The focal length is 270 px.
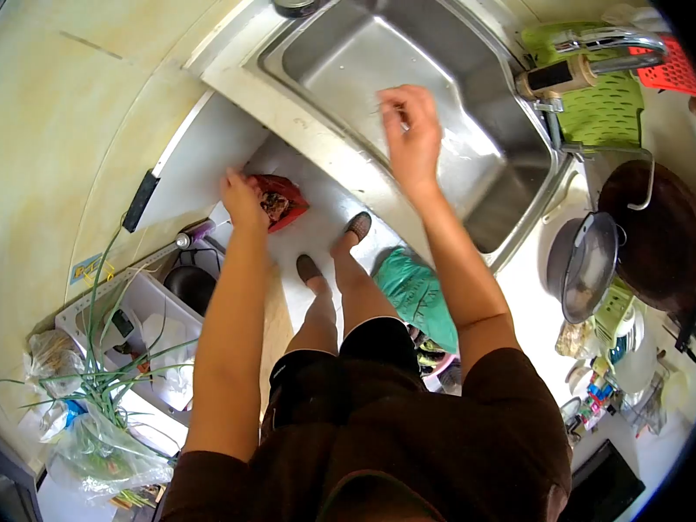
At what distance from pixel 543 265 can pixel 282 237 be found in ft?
3.588

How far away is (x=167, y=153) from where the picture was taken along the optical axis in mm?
408

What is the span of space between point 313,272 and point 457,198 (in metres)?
0.759

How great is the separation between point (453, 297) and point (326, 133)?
0.314m

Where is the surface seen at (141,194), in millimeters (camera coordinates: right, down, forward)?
(-425, -135, 419)

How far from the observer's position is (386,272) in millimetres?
1185

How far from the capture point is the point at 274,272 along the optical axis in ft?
3.833

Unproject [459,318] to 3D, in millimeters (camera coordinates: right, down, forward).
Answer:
(162, 84, 359)

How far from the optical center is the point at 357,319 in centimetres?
68.0

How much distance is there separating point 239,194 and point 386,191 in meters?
0.236

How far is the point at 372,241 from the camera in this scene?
123.3 centimetres

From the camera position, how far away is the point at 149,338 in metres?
0.623

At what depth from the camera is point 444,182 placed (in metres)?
0.648

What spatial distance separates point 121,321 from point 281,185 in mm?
812

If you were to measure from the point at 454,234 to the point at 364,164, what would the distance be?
0.189 m

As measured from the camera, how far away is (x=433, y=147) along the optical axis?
269 millimetres

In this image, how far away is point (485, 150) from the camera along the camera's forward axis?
61.0cm

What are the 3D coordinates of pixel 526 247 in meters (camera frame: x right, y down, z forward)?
(0.395, -0.024, 0.494)
